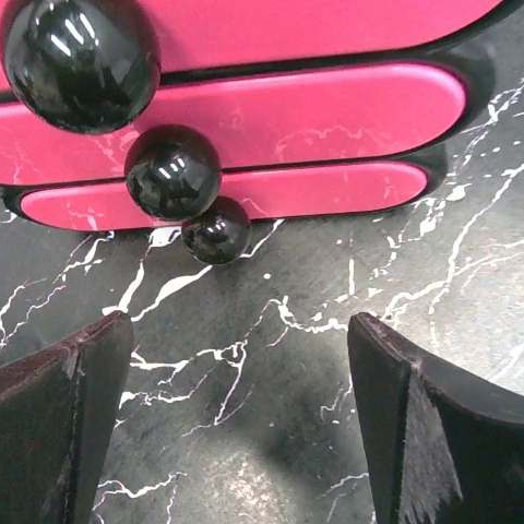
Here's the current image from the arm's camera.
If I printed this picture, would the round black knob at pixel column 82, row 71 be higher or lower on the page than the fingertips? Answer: higher
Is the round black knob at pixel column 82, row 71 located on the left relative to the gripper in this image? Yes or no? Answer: yes
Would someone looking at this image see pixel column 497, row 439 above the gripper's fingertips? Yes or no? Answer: no
